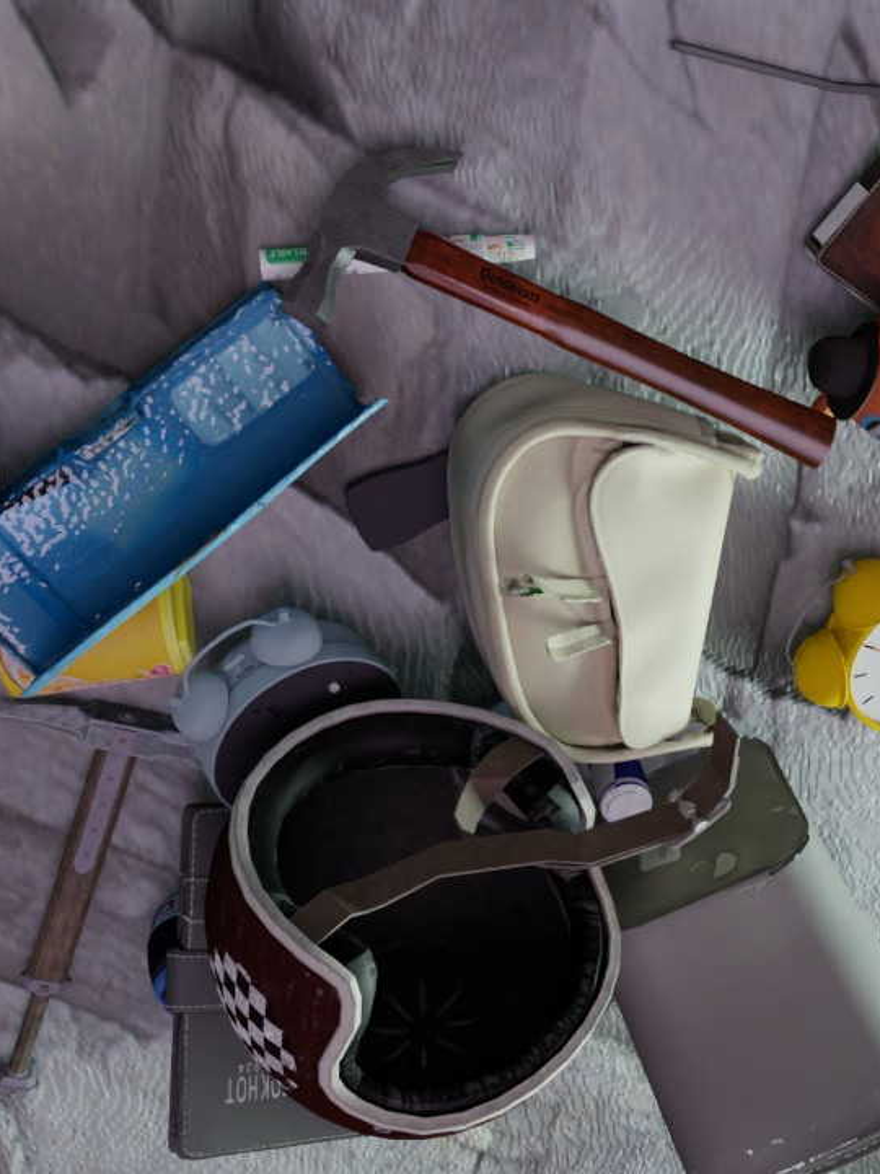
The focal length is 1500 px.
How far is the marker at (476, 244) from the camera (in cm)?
80.2
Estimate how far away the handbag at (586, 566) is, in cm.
86.0
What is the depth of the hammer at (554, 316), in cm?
79.6
